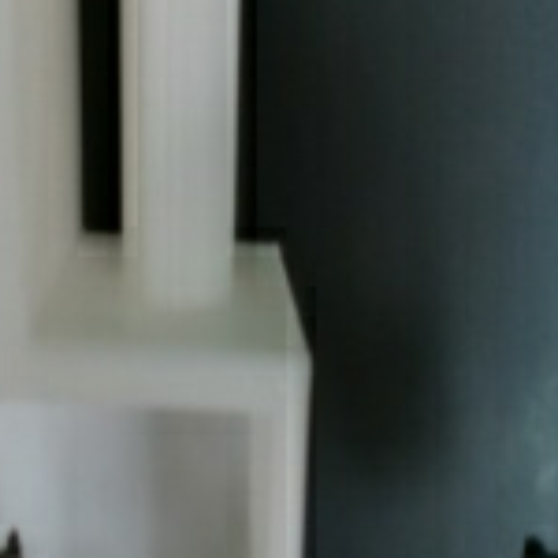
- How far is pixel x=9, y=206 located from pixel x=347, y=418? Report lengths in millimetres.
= 59
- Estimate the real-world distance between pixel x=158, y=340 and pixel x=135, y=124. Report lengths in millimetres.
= 16
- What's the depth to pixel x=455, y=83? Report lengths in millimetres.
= 94
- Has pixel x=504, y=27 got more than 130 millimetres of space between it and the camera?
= no
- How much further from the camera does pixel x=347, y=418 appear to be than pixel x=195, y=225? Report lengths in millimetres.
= 27
